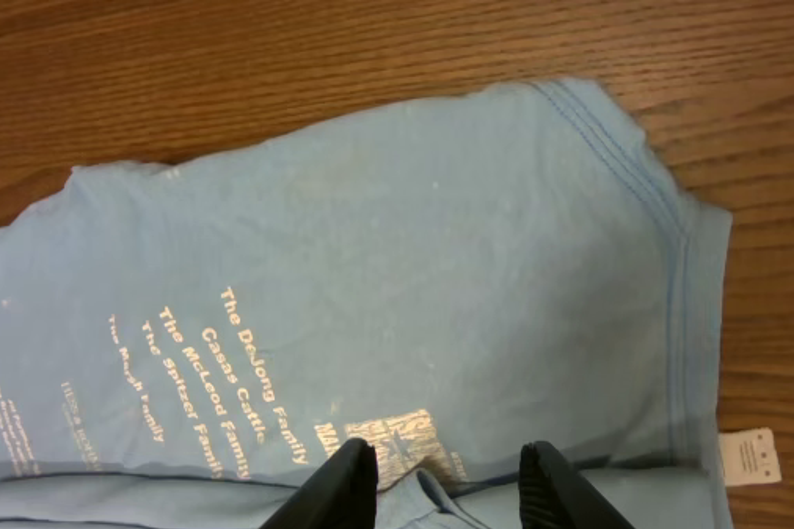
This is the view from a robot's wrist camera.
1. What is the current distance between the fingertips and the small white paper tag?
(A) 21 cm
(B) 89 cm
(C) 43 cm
(A)
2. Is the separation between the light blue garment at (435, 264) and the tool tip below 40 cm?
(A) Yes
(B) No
(A)
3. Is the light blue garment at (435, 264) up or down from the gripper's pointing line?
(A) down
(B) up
(A)
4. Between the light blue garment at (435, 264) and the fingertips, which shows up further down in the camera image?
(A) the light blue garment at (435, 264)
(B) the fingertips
(B)
